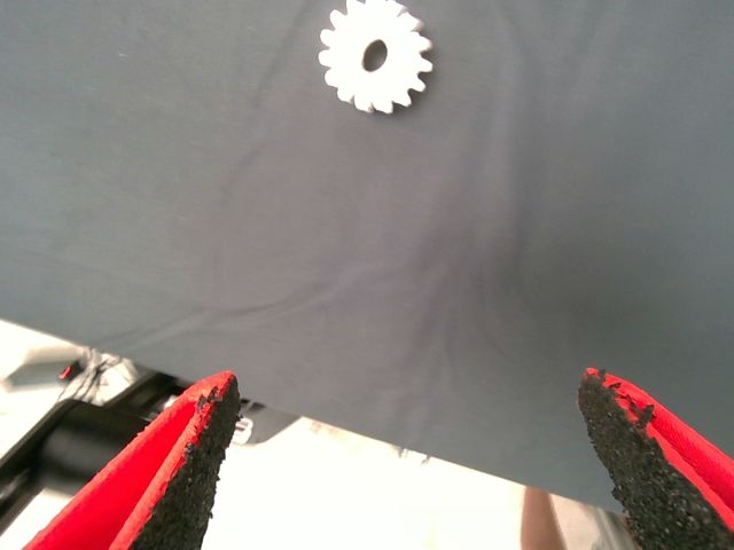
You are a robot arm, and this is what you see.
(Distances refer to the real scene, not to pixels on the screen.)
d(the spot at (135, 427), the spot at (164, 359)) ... 31.2 centimetres.
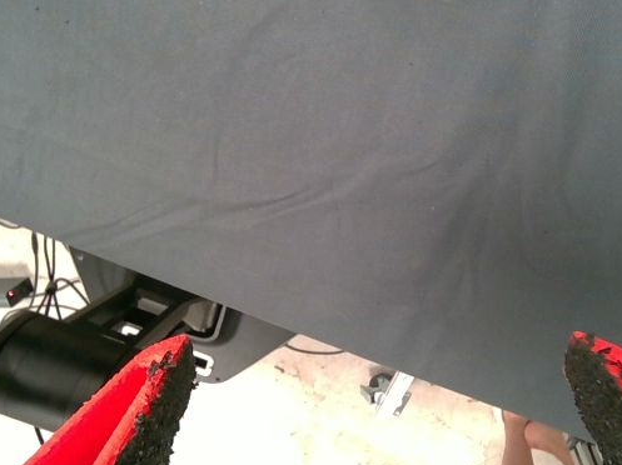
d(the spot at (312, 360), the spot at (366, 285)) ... 117.6 centimetres.
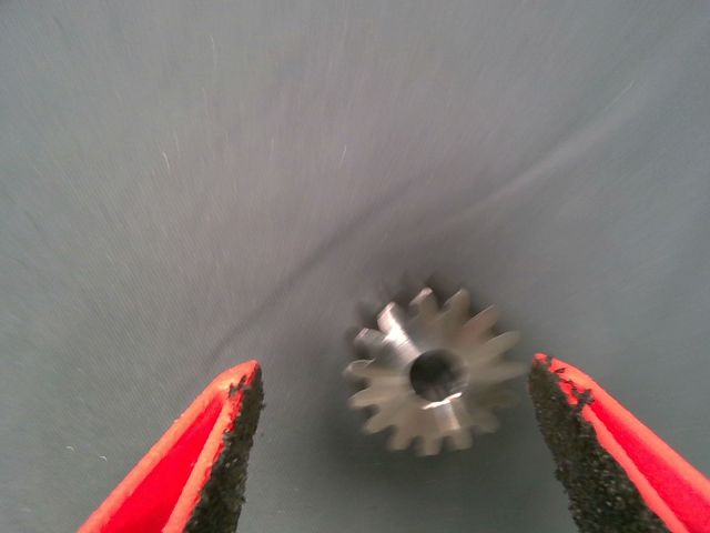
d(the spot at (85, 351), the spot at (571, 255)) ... 17.6 centimetres.
